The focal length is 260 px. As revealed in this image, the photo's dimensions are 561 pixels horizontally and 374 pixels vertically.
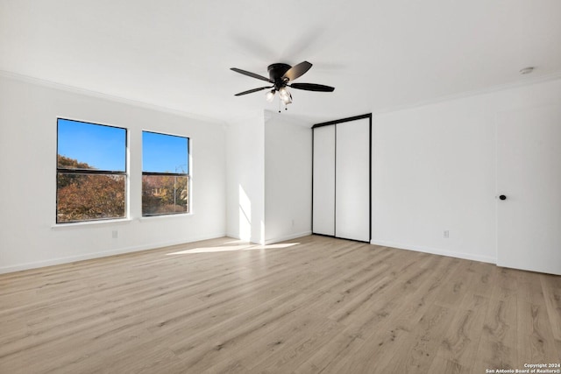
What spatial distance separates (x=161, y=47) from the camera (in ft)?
9.09

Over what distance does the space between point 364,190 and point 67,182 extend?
5215mm

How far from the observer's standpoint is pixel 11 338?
2.03 metres

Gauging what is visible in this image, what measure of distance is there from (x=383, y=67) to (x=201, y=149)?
12.7ft

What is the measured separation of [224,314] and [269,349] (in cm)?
68

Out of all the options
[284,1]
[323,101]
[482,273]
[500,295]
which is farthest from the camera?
[323,101]

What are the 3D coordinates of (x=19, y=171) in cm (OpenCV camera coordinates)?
(-356, -22, 356)

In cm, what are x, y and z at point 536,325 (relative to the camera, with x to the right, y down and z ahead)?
(214, 116, 218)

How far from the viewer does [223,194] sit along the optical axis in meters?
6.00

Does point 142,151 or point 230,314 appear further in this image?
point 142,151

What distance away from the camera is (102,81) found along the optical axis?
3.69 meters

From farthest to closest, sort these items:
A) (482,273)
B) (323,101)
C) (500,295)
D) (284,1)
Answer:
(323,101) → (482,273) → (500,295) → (284,1)

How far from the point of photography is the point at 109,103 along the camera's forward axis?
4340mm

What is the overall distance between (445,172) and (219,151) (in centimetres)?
447

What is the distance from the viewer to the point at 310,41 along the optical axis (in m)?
2.63

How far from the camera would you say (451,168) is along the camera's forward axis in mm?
4273

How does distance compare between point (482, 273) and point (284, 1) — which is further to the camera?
point (482, 273)

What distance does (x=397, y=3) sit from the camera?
209 cm

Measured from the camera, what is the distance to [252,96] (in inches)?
170

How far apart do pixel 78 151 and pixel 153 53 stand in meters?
2.35

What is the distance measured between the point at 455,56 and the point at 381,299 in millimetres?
2817

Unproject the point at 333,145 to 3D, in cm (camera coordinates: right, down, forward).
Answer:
(120, -93, 589)

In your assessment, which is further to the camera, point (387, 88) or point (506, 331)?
point (387, 88)
